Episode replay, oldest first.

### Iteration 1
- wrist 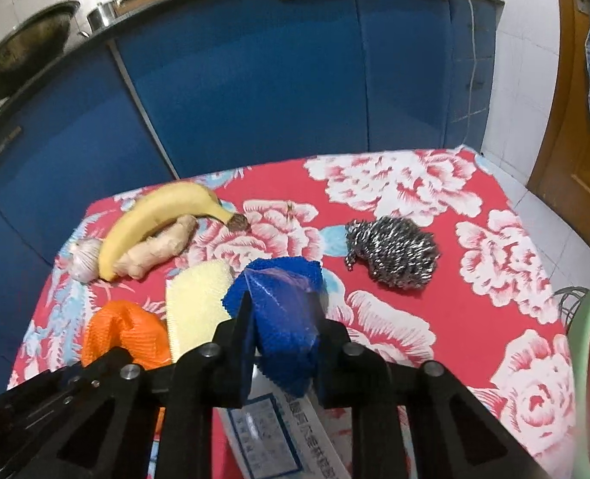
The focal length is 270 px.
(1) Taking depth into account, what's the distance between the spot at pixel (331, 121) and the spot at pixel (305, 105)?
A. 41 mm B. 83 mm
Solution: B.
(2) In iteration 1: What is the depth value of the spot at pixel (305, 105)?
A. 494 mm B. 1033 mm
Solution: A.
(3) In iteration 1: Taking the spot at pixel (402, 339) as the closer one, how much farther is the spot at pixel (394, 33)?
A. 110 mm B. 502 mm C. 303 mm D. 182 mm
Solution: C.

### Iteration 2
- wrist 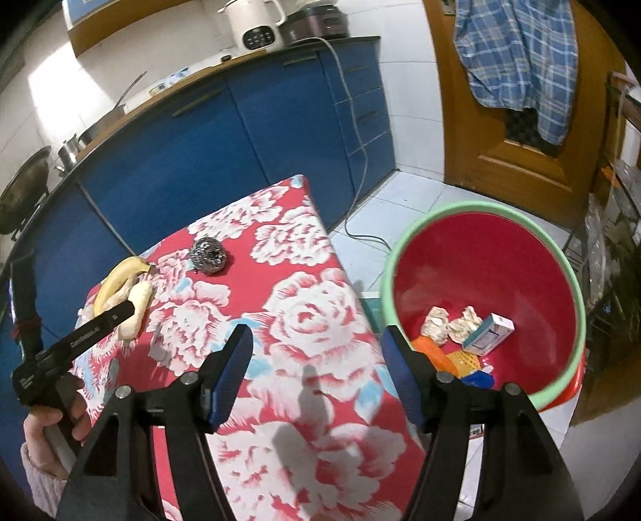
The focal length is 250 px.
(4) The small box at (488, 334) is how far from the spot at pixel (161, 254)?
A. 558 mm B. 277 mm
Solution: A.
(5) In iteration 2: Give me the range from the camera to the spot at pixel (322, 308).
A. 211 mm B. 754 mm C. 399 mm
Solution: A.
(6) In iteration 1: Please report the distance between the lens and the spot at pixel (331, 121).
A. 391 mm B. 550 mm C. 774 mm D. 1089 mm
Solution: B.
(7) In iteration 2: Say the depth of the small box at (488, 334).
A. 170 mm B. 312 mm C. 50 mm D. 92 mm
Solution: B.
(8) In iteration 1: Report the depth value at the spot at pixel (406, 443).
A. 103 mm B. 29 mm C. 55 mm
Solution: A.
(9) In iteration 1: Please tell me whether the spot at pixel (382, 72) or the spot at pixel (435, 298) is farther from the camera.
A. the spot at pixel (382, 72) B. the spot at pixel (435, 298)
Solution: A.
